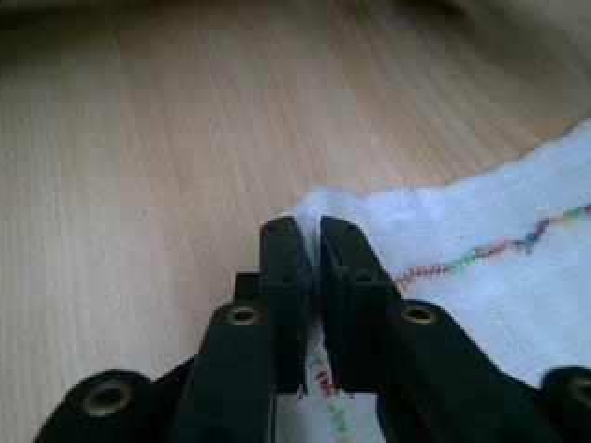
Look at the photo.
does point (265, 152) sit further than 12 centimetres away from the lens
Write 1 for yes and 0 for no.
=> 1
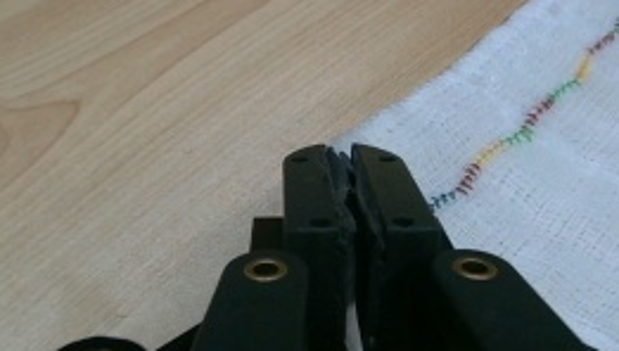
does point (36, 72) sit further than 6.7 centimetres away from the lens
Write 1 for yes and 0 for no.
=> 1
